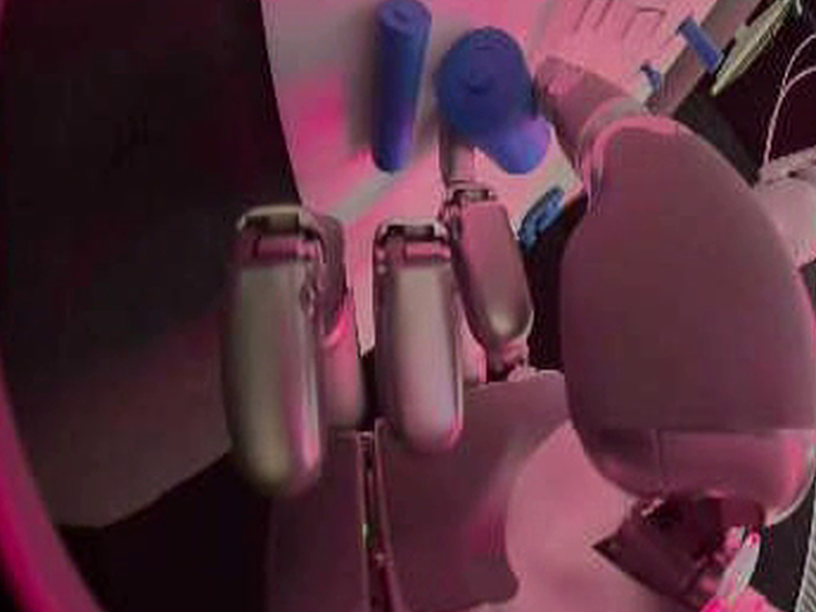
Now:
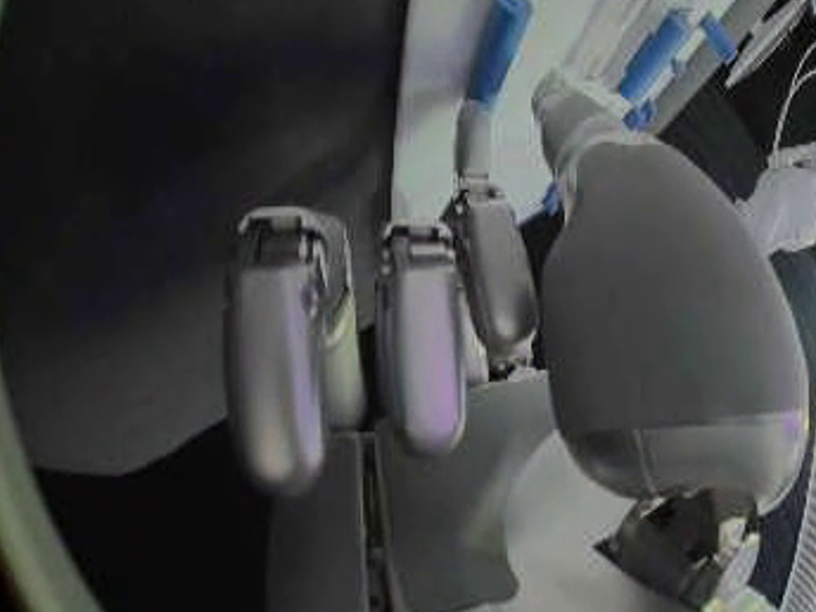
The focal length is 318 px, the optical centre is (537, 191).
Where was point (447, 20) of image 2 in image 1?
[333, 44]
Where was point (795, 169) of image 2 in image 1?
[790, 180]
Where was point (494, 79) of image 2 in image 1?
[401, 114]
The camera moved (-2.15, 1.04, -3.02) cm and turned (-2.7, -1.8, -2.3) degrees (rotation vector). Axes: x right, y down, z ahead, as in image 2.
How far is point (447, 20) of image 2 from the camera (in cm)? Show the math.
In image 1: (333, 44)
Lens distortion: too large to triangulate
Depth by eye ≈ 10.6 cm
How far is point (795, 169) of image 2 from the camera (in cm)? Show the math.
In image 1: (790, 180)
Lens distortion: too large to triangulate
Depth by eye ≈ 33.2 cm
